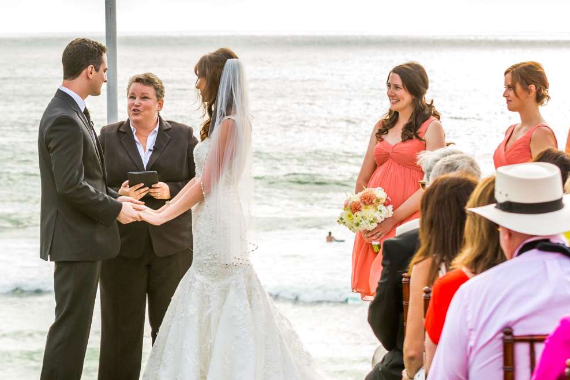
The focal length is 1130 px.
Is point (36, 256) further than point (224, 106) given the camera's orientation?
Yes

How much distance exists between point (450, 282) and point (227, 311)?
8.69 ft

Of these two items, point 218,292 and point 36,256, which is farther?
point 36,256

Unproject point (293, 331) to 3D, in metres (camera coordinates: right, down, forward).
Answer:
(0.05, 0.86, 7.09)

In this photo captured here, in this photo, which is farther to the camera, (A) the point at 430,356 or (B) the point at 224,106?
(B) the point at 224,106

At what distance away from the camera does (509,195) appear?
4.18 meters

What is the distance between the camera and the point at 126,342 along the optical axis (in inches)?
294

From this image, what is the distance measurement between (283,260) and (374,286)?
536 inches

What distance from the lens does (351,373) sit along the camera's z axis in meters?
11.0

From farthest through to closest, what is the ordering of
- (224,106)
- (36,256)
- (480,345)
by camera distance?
(36,256) → (224,106) → (480,345)

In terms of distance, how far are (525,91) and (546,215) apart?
11.8 feet

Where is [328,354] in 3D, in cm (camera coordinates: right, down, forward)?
(44, 172, 1216)

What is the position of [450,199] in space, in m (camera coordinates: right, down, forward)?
(0.66, 0.03, 4.69)

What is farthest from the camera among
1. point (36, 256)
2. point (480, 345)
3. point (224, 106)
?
point (36, 256)

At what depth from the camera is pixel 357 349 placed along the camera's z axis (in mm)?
12441

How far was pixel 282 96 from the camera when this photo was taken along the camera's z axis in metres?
62.9

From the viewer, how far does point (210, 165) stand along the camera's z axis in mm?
6945

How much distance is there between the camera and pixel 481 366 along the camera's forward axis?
413 centimetres

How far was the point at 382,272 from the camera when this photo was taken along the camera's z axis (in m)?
5.40

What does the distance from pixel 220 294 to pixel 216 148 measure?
890 mm

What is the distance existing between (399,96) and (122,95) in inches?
2281

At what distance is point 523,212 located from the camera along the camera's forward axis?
416 cm

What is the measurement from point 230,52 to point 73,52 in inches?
37.6
